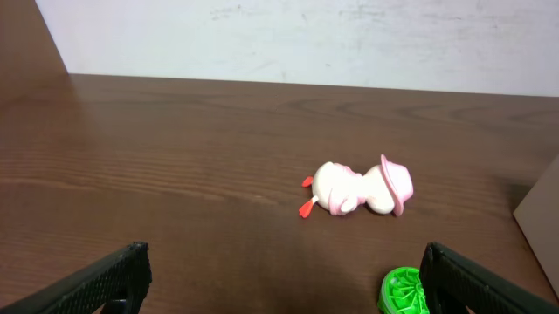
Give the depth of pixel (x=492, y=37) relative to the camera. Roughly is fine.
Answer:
It's 50 centimetres away.
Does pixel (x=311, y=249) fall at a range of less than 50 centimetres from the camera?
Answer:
yes
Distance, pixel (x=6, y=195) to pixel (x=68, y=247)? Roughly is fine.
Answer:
It comes to 13 centimetres.
